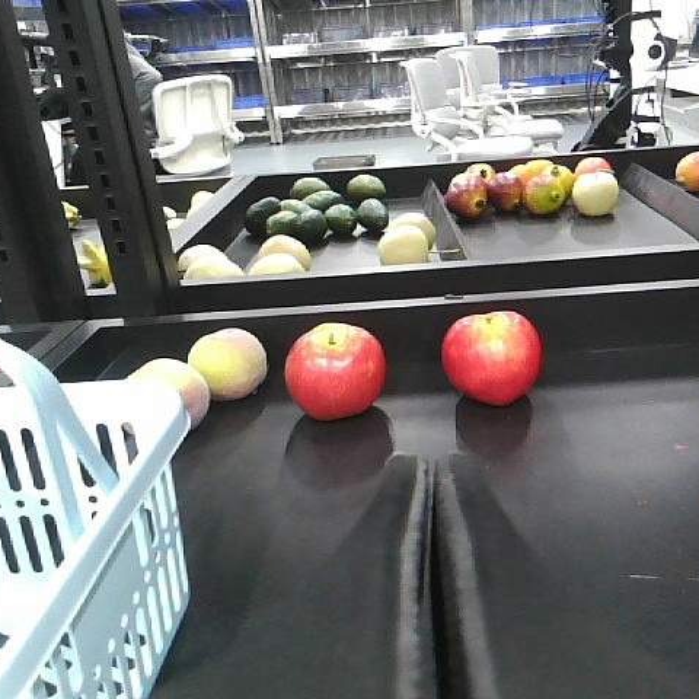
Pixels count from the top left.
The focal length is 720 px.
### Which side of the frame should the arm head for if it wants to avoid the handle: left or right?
Right

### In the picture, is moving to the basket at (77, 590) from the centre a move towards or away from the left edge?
Towards

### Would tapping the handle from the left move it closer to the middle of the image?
Yes

